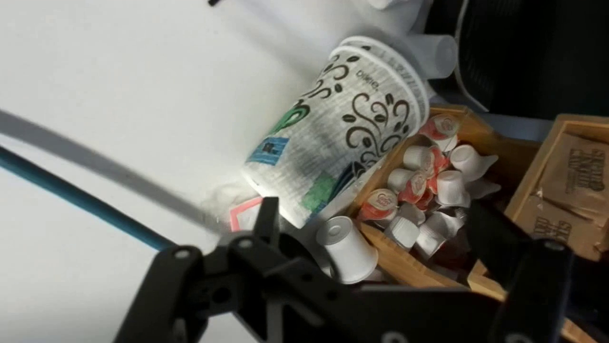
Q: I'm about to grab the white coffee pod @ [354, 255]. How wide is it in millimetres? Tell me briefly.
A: Just about 35 mm.
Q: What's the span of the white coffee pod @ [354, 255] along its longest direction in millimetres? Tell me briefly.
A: Roughly 61 mm.
